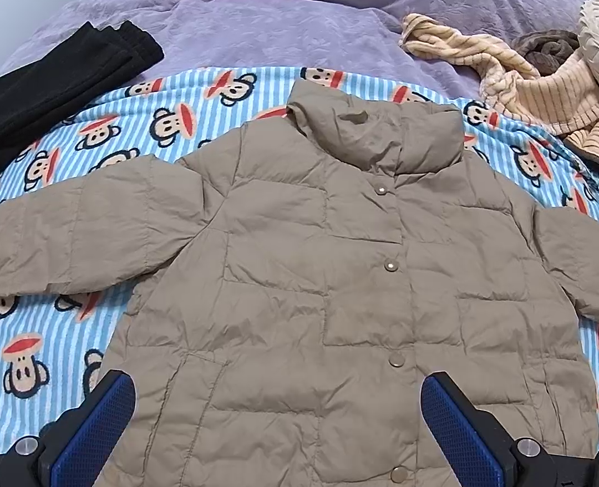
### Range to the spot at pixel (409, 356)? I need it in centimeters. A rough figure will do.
30 centimeters.

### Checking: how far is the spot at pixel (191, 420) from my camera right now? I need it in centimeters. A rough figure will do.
25 centimeters.

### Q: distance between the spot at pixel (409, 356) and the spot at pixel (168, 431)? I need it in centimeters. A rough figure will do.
23 centimeters.

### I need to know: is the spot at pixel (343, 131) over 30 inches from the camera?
No.

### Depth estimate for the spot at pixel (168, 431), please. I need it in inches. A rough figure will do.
10 inches.

